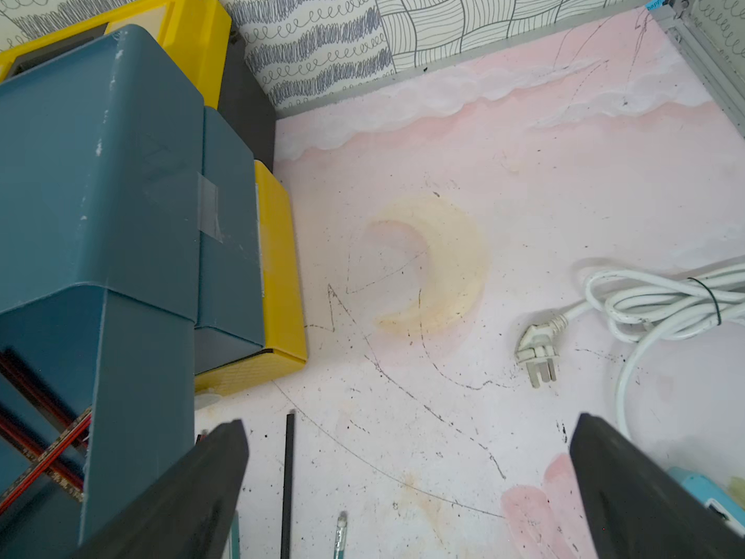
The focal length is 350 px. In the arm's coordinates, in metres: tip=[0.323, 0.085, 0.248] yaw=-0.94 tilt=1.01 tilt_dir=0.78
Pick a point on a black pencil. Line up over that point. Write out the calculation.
Black pencil: pixel (289, 426)
Going straight down, the gripper lands at: (470, 454)
Gap right in the image: about -0.166 m
Gap up in the image: about 0.020 m
Image right, in the arm's axes = (cos(yaw), sin(yaw)) = (cos(-0.94), sin(-0.94)) = (0.590, -0.808)
Image up, in the arm's axes = (-sin(yaw), cos(yaw)) = (0.808, 0.590)
Move = gap right * image right + gap up * image up = -0.166 * (0.590, -0.808) + 0.020 * (0.808, 0.590) = (-0.082, 0.146) m
New position = tip + move = (0.323, 0.085) + (-0.082, 0.146) = (0.241, 0.231) m
Distance to move = sqrt((-0.082)^2 + 0.146^2) = 0.167 m
Lined up before moving (within 0.02 m)? 0.167 >= 0.02, so no
